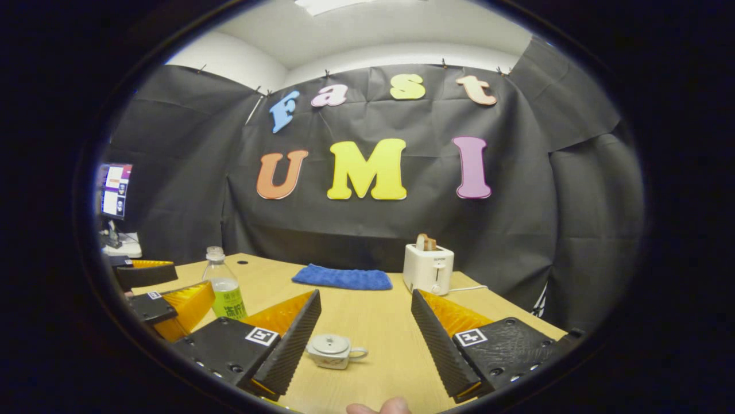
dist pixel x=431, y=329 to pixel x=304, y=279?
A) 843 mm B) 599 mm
B
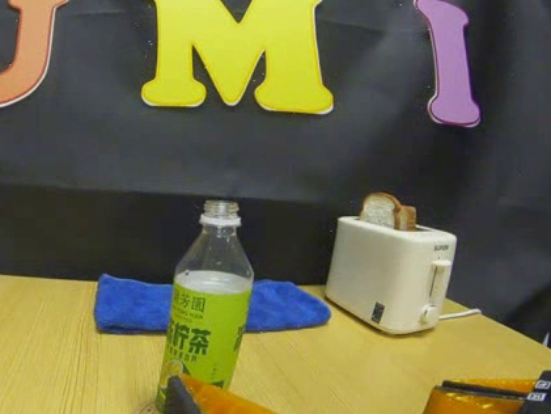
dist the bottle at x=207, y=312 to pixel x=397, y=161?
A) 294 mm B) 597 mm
B
